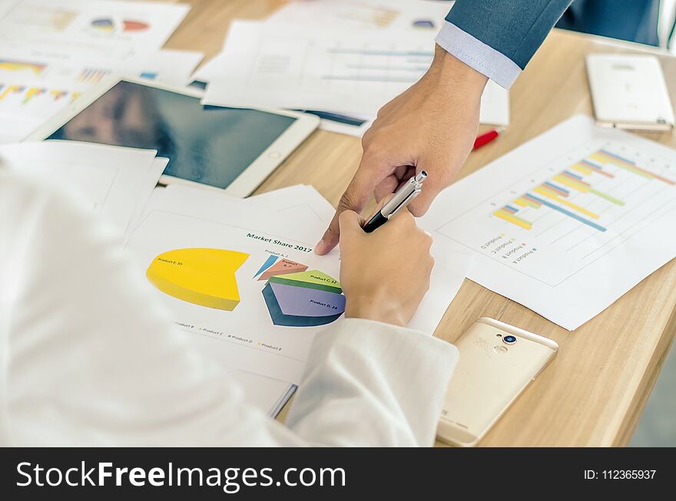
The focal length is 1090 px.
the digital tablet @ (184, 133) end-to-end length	11.2in
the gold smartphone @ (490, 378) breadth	2.8in
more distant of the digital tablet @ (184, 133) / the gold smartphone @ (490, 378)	the digital tablet
